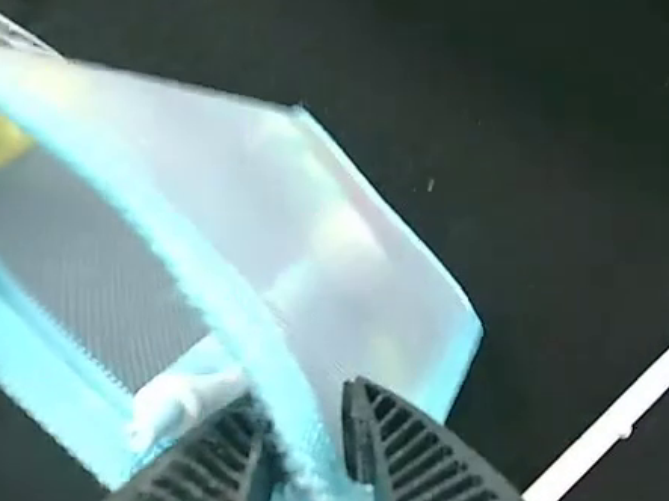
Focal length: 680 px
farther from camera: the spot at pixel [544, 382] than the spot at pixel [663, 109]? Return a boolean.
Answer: false
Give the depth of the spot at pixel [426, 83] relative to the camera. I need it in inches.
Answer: 16.4 in
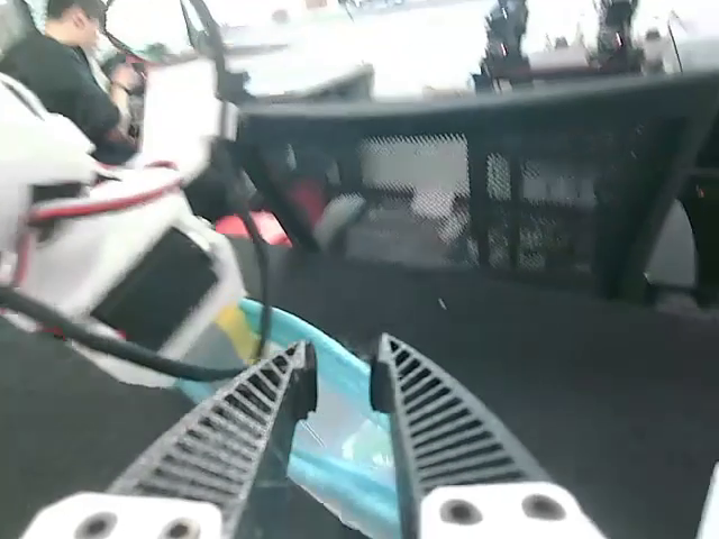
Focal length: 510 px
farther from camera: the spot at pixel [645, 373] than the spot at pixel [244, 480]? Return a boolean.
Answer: true
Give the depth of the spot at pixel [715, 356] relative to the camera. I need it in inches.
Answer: 13.8 in
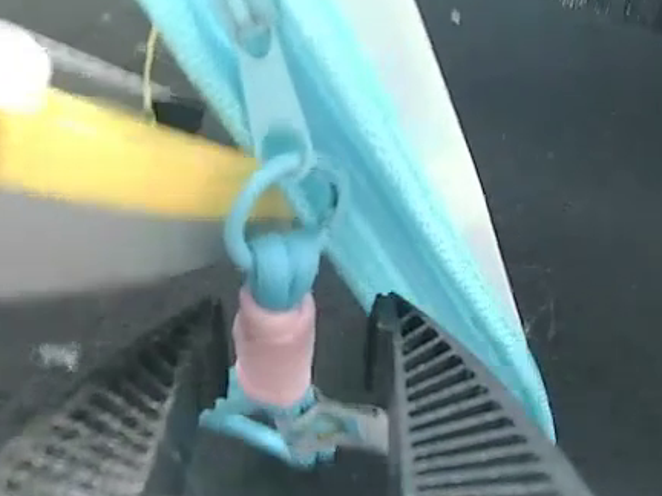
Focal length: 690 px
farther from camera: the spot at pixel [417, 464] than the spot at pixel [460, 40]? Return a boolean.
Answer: false
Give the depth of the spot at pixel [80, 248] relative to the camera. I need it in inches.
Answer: 3.5 in
